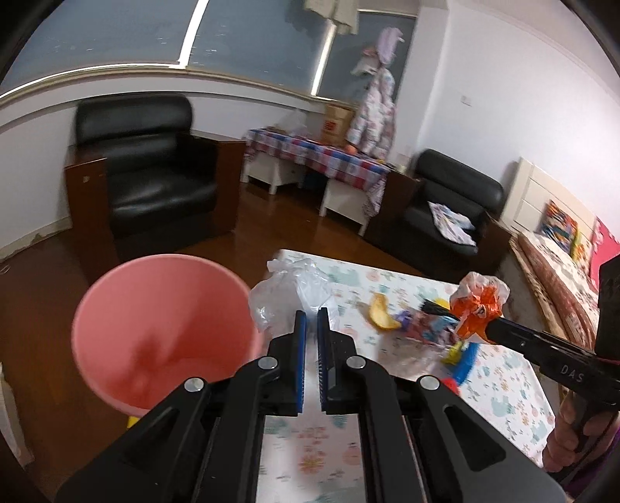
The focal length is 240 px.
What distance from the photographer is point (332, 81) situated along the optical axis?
2057mm

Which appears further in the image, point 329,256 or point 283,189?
point 283,189

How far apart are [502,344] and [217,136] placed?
132.7 centimetres

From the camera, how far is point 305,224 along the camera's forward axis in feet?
5.510

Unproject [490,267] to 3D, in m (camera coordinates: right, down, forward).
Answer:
(1.105, 0.081, 1.169)

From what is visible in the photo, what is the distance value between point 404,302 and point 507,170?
198.7 cm

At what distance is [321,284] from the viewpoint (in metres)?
0.142

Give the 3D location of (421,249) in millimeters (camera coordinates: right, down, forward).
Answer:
(700, -35, 1407)

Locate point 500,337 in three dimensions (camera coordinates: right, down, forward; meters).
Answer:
(0.153, 0.067, 0.140)

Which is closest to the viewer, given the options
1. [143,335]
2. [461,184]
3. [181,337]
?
[143,335]

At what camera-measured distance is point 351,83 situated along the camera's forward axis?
195.7cm

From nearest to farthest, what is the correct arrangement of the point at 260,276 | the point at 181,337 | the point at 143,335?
the point at 143,335 < the point at 181,337 < the point at 260,276

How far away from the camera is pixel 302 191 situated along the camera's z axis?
2.282 metres

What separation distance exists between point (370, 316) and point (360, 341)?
47 mm

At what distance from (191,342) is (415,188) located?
1.432 meters

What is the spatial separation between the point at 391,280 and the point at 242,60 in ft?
6.464

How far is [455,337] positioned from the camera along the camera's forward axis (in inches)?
9.70

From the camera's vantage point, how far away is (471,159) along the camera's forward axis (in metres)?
1.578

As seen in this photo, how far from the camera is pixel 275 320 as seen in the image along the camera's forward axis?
12.6cm

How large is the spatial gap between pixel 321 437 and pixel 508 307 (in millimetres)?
1151

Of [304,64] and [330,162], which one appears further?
[304,64]

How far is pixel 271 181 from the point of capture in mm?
1998

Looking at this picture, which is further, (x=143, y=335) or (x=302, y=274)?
(x=143, y=335)
